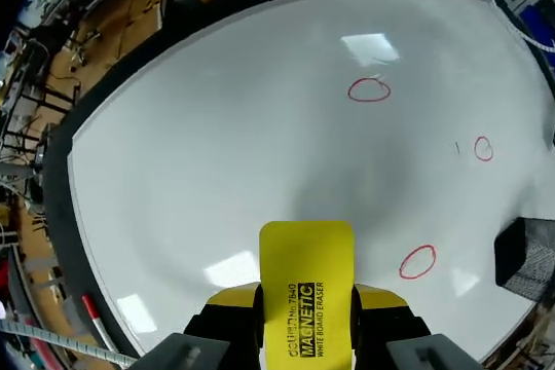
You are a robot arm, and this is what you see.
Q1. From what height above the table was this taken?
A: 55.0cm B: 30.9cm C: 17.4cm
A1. C

